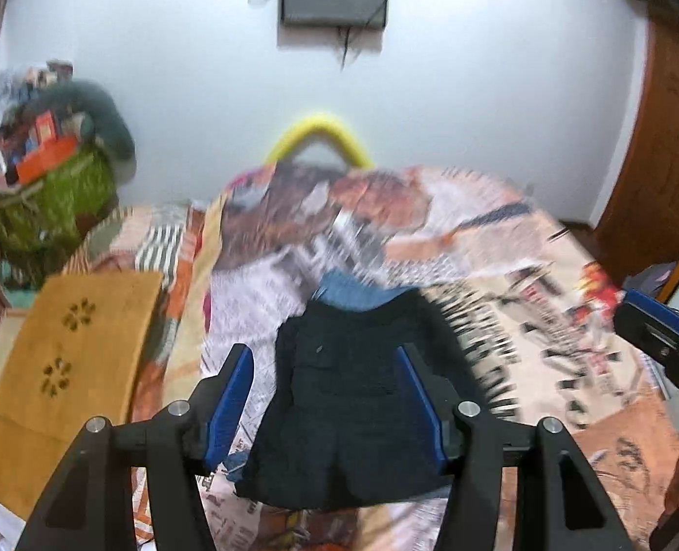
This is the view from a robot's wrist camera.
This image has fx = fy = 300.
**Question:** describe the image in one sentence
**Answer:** A black garment lies on a bed with a colorful printed cover, with dark gripper fingers with blue pads in the foreground and a pale wall behind.

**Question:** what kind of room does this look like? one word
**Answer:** Bedroom

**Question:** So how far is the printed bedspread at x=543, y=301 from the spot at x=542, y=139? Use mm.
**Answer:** about 1430 mm

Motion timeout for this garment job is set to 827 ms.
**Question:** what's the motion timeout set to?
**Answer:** 827 ms

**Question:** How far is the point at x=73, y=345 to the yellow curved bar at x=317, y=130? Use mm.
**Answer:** about 1179 mm

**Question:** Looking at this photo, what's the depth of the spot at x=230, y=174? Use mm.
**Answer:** about 1258 mm

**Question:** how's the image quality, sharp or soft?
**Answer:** It's soft and a bit blurry, especially on the bed and background.

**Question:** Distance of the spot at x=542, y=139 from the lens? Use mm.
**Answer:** about 1307 mm

